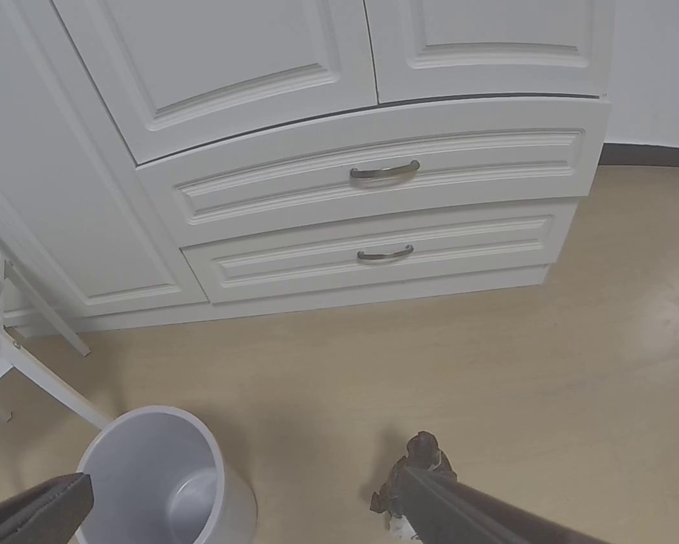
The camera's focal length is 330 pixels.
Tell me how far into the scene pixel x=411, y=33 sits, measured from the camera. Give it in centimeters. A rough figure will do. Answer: The camera is 42 cm from pixel x=411, y=33.
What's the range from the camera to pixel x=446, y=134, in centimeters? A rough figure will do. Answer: That's 50 cm.
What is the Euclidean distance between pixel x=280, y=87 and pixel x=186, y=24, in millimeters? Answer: Close to 156 mm.
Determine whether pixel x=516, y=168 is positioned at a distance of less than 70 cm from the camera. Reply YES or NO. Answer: YES
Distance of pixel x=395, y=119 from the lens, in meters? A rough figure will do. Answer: About 0.48 m.
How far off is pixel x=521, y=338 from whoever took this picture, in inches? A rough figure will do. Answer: 28 in.
